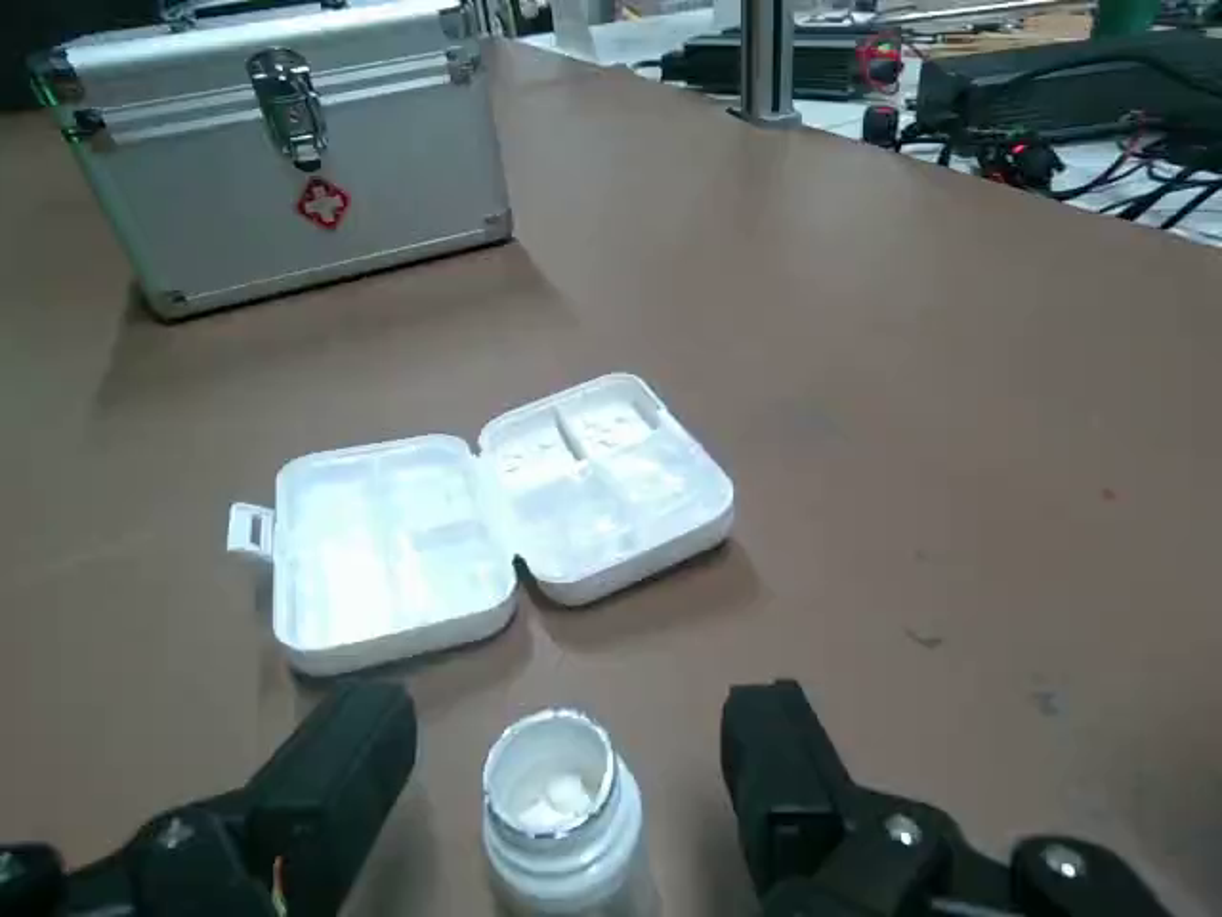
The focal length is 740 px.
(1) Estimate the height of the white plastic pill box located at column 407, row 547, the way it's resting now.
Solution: 3.0 centimeters.
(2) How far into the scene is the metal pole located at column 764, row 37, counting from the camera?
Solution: 71.0 centimeters.
